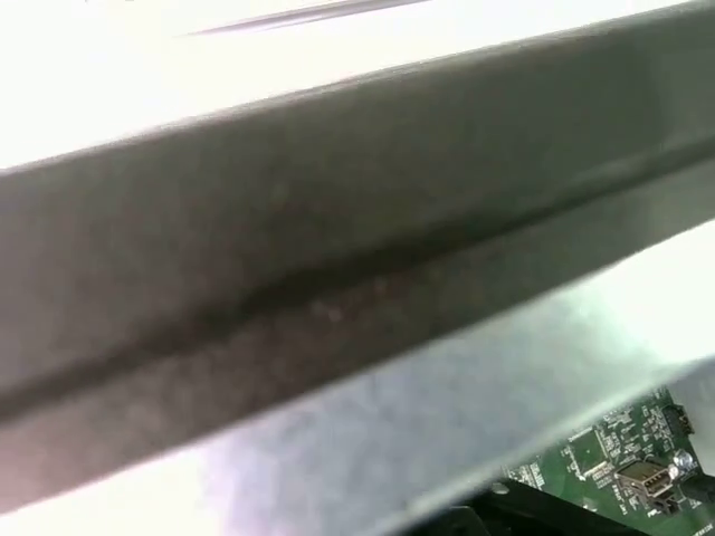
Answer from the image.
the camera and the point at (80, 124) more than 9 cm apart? Yes.
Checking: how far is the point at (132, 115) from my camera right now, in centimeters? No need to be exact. I'd say 19 cm.
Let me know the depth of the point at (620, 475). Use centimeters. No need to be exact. I'd say 19 cm.
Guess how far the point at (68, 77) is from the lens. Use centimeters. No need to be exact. The depth is 18 cm.
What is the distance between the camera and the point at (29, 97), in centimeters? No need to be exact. That's 18 cm.
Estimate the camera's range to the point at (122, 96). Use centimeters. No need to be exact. Roughly 19 cm.
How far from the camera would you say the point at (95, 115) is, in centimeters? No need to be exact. I'd say 18 cm.
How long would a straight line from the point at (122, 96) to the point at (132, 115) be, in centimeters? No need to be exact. The distance is about 1 cm.
